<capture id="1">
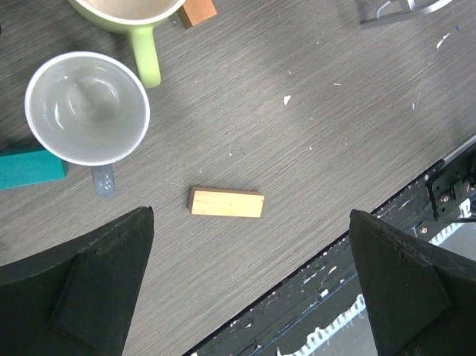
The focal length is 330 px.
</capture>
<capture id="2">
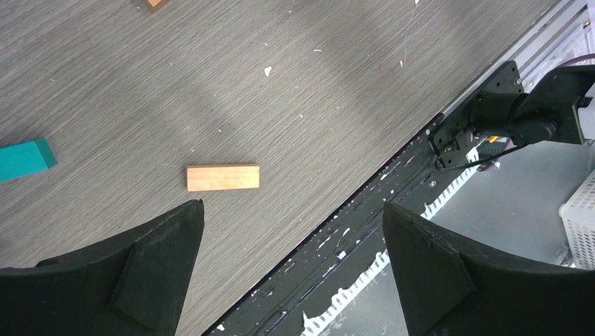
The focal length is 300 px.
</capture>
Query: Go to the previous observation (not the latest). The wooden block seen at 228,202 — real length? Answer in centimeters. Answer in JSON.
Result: {"result_cm": 7.7}
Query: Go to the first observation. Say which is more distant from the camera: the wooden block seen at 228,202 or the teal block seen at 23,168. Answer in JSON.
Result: {"result": "wooden block"}
